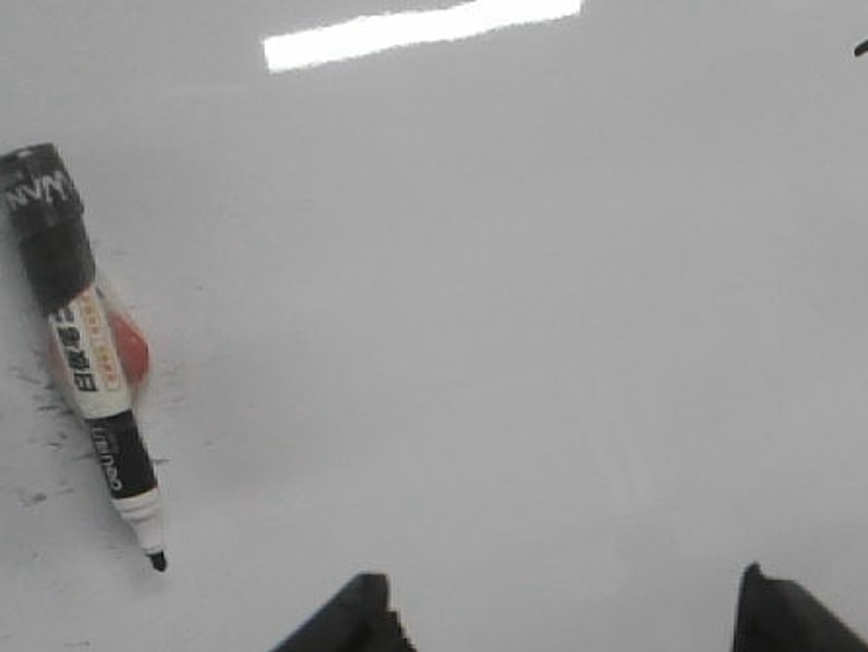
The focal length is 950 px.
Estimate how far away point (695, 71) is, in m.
0.357
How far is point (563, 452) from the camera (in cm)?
38.8
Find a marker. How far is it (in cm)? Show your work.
Pixel: (34, 180)
Edge pixels: (24, 149), (165, 568)
Size in pixels = √((165 - 24)² + (568 - 149)²) = 442 px
Actual size ≈ 13.9 cm
Distance = focal length × actual size / size in pixels = 950 × 13.9 / 442 = 29.9 cm
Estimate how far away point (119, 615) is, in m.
0.349
